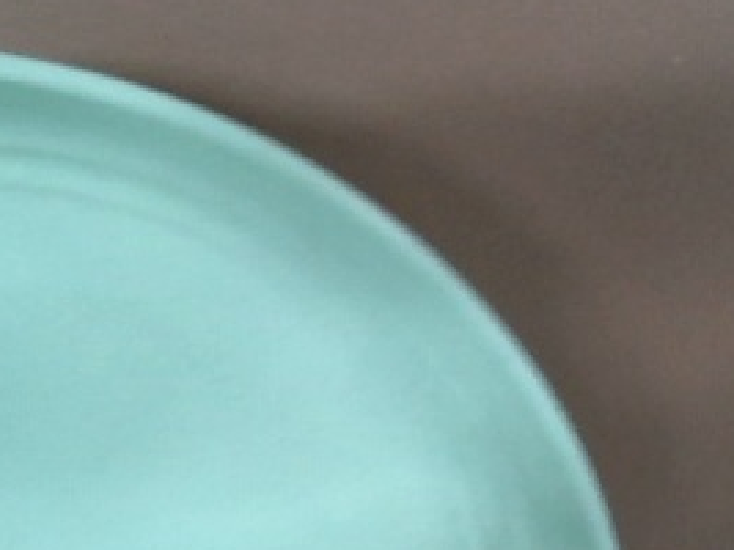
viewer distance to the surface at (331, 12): 0.161 m
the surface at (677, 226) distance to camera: 0.170 m
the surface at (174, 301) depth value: 0.166 m
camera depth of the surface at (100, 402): 0.170 m
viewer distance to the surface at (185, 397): 0.170 m
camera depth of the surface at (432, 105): 0.164 m
